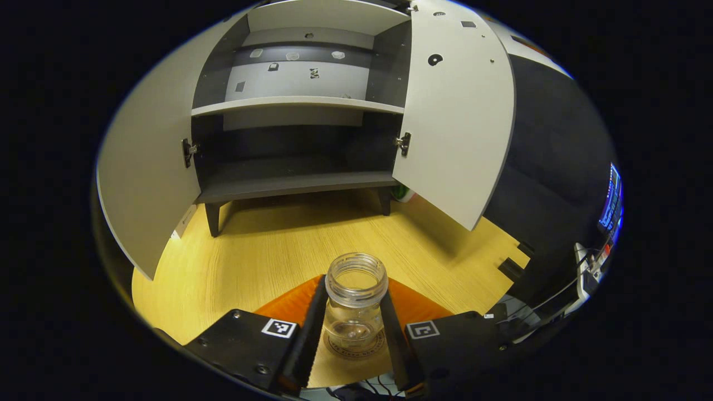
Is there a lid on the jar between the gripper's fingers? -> No, the jar has no lid on it.
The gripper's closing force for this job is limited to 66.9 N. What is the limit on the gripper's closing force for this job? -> The closing force is limited to 66.9 N.
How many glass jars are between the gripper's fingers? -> There is one glass jar between the gripper's fingers.
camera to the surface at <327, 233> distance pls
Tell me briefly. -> Its depth is about 42.3 cm.
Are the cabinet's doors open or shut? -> The cabinet's doors are open.
